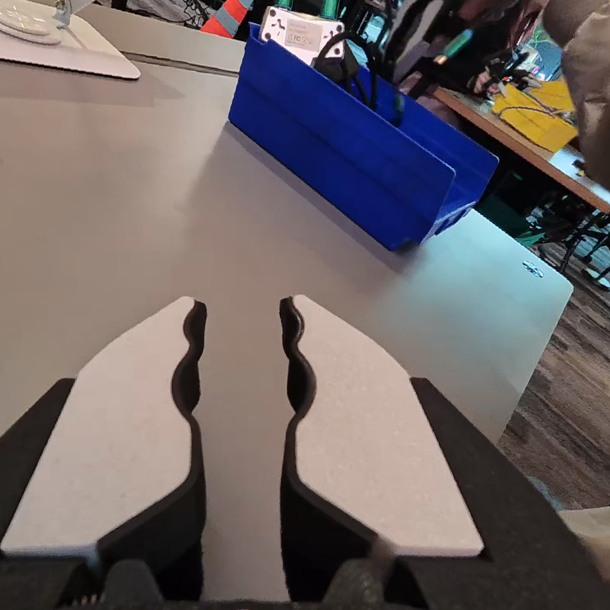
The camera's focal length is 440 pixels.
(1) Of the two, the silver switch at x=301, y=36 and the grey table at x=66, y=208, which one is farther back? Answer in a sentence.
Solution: I'd go with the silver switch.
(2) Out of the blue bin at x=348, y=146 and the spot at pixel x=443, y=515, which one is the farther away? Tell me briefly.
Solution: the blue bin at x=348, y=146
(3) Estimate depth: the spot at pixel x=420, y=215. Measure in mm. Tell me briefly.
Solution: Somewhere near 469 millimetres.
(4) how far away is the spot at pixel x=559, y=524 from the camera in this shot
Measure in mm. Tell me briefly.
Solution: 69 millimetres, roughly.
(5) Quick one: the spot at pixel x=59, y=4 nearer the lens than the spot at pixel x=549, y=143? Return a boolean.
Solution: True
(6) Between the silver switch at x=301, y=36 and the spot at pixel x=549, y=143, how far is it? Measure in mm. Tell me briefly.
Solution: Close to 1732 millimetres.
